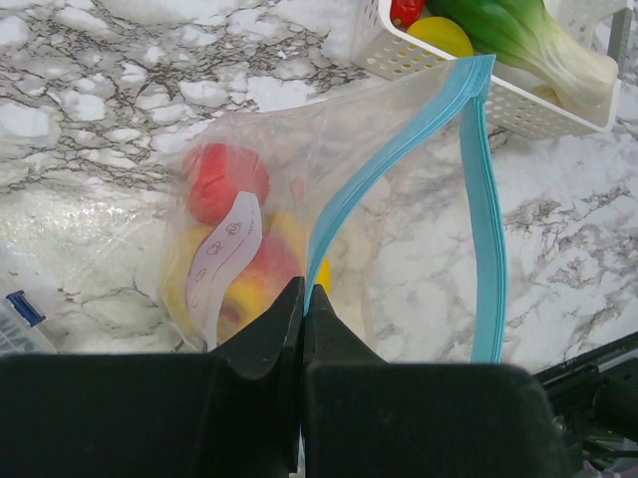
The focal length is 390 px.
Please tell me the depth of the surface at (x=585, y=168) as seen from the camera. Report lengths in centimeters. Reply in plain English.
Measured from the camera, the surface at (x=585, y=168) is 52 cm away.
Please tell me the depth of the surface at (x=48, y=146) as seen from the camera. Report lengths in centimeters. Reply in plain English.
Measured from the camera, the surface at (x=48, y=146) is 30 cm away.
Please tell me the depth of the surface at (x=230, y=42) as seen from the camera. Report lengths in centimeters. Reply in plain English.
Measured from the camera, the surface at (x=230, y=42) is 35 cm away.
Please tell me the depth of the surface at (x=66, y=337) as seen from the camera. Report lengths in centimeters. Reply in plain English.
Measured from the camera, the surface at (x=66, y=337) is 30 cm away.
